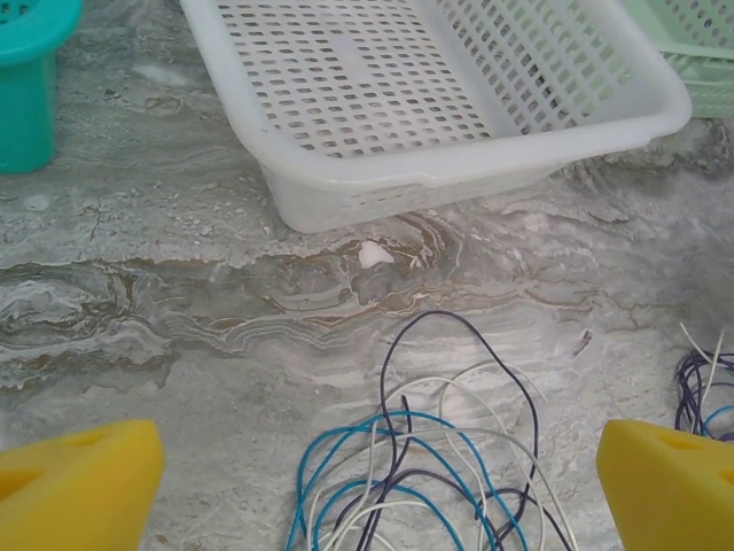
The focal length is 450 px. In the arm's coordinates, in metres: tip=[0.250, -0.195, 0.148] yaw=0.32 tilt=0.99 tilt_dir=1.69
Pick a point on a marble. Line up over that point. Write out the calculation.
Marble: at (162, 297)
Where the gripper would land: (291, 491)
Error right in the image ≈ -0.074 m
Error up in the image ≈ 0.086 m
Image right, in the arm's axes = (cos(yaw), sin(yaw)) = (cos(0.32), sin(0.32)) = (0.949, 0.315)
Image up, in the arm's axes = (-sin(yaw), cos(yaw)) = (-0.315, 0.949)
Move = error right × image right + error up × image up = -0.074 × (0.949, 0.315) + 0.086 × (-0.315, 0.949) = (-0.097, 0.058) m
New position = tip + move = (0.250, -0.195) + (-0.097, 0.058) = (0.153, -0.137) m
Length of the move = √((-0.097)² + 0.058²) = 0.113 m
Lined up before moving (within 0.02 m)? 0.113 ≥ 0.02, so no
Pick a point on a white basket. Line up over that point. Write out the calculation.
White basket: at (373, 108)
Where the gripper would land: (291, 491)
Error right in the image ≈ 0.032 m
Error up in the image ≈ 0.245 m
Image right, in the arm's axes = (cos(yaw), sin(yaw)) = (cos(0.32), sin(0.32)) = (0.949, 0.315)
Image up, in the arm's axes = (-sin(yaw), cos(yaw)) = (-0.315, 0.949)
Move = error right × image right + error up × image up = 0.032 × (0.949, 0.315) + 0.245 × (-0.315, 0.949) = (-0.047, 0.243) m
New position = tip + move = (0.250, -0.195) + (-0.047, 0.243) = (0.203, 0.048) m
Length of the move = √((-0.047)² + 0.243²) = 0.248 m
Lined up before moving (within 0.02 m)? 0.248 ≥ 0.02, so no
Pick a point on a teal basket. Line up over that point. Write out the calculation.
Teal basket: at (34, 25)
Where the gripper would land: (291, 491)
Error right in the image ≈ -0.112 m
Error up in the image ≈ 0.128 m
Image right, in the arm's axes = (cos(yaw), sin(yaw)) = (cos(0.32), sin(0.32)) = (0.949, 0.315)
Image up, in the arm's axes = (-sin(yaw), cos(yaw)) = (-0.315, 0.949)
Move = error right × image right + error up × image up = -0.112 × (0.949, 0.315) + 0.128 × (-0.315, 0.949) = (-0.147, 0.086) m
New position = tip + move = (0.250, -0.195) + (-0.147, 0.086) = (0.103, -0.109) m
Length of the move = √((-0.147)² + 0.086²) = 0.170 m
Lined up before moving (within 0.02 m)? 0.170 ≥ 0.02, so no
